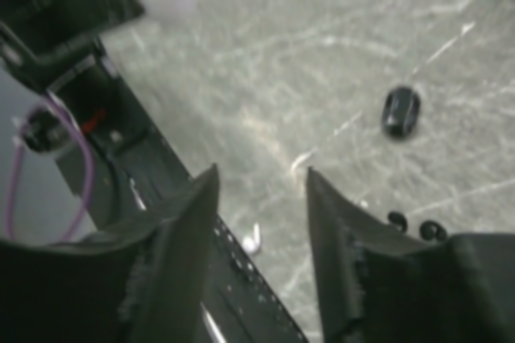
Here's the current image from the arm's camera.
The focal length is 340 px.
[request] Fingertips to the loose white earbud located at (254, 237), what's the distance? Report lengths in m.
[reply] 0.235 m
